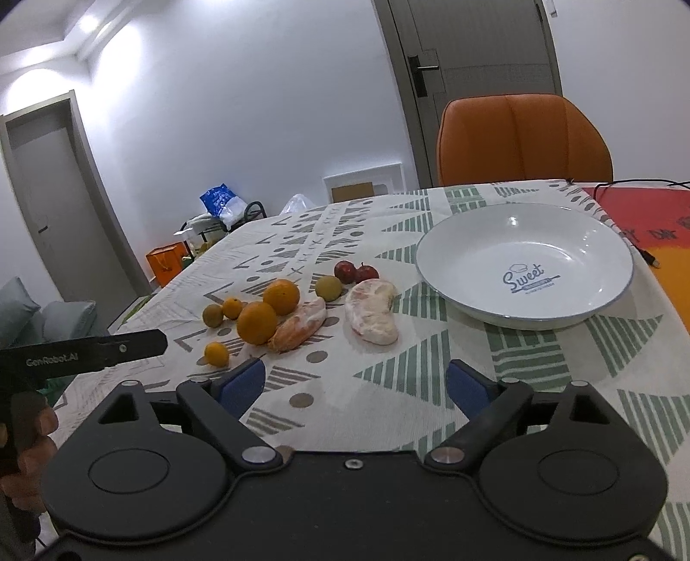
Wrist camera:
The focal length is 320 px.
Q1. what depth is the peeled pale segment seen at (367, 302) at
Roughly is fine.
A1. 29cm or so.

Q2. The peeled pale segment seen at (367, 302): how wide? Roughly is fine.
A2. Around 4cm across.

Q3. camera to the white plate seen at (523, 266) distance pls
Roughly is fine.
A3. It's about 29cm away.

